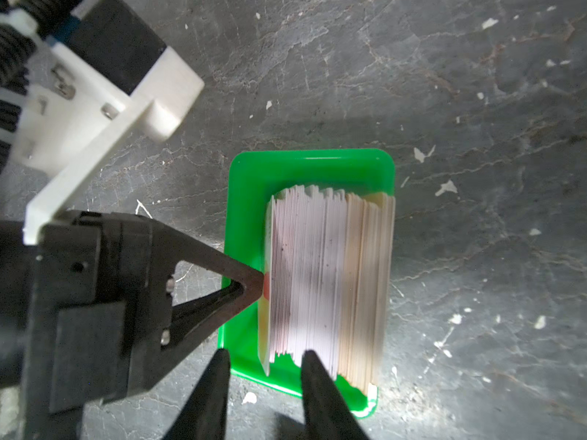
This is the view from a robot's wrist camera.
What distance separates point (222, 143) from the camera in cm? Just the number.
20.4
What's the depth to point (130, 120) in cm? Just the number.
9.1
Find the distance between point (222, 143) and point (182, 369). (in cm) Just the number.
19.0
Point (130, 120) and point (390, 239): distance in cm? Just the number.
12.3
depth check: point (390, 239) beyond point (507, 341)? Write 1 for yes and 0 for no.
0
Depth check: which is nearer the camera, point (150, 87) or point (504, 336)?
point (150, 87)
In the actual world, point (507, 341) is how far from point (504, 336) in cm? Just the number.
0.3
